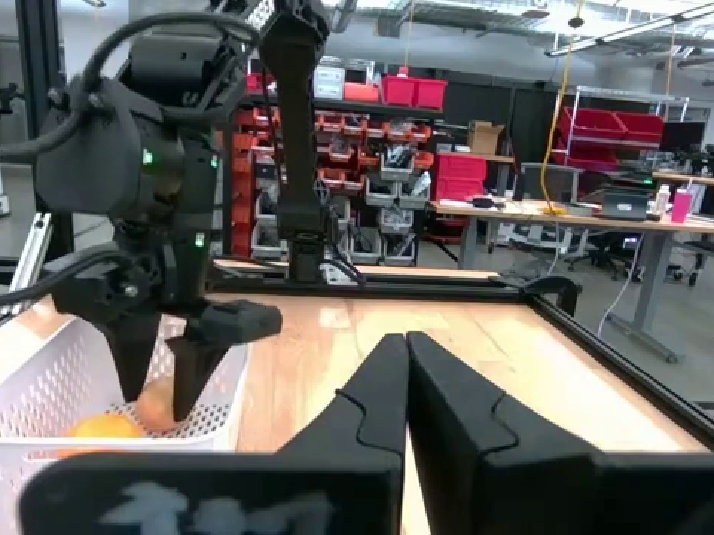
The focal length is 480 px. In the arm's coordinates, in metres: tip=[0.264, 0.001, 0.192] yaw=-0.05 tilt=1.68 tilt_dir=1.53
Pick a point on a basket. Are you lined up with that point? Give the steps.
Basket: at (67, 394)
Spot straight below the gripper: below the image
Gap right in the image ≈ -0.223 m
Gap up in the image ≈ 0.231 m
Image right, in the arm's axes = (cos(yaw), sin(yaw)) = (cos(-0.05), sin(-0.05)) = (0.999, -0.050)
Image up, in the arm's axes = (-sin(yaw), cos(yaw)) = (0.050, 0.999)
Move = gap right × image right + gap up × image up = -0.223 × (0.999, -0.050) + 0.231 × (0.050, 0.999) = (-0.211, 0.242) m
New position = tip + move = (0.264, 0.001) + (-0.211, 0.242) = (0.053, 0.243) m
Distance to move = √((-0.211)² + 0.242²) = 0.321 m
Lined up (within 0.02 m)? 0.321 ≥ 0.02, so no
